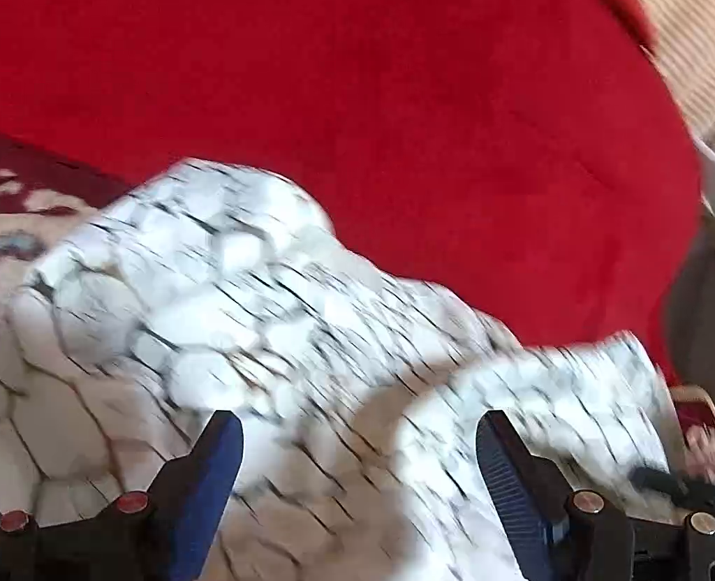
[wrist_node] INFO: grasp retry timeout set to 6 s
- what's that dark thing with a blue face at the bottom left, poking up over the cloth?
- a gripper finger
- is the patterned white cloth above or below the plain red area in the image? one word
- Below
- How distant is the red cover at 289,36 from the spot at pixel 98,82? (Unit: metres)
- 0.188 metres
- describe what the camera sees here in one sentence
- A crumpled white cloth with a dark net-like line pattern lies beside a big plain red fabric surface, with two dark gripper fingers at the bottom edge.
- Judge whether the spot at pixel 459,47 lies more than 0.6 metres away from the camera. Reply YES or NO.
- NO
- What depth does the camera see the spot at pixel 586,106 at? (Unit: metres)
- 0.505 metres
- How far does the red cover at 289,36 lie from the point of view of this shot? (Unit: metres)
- 0.365 metres
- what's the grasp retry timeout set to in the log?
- The grasp retry timeout is set to 6 s.
